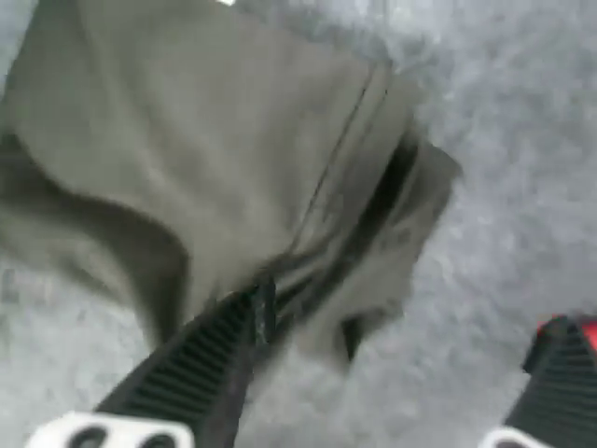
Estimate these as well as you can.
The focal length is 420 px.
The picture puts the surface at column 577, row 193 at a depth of 7.6 inches.
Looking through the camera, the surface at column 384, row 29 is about 6.9 inches away.
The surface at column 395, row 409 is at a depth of 9.1 inches.
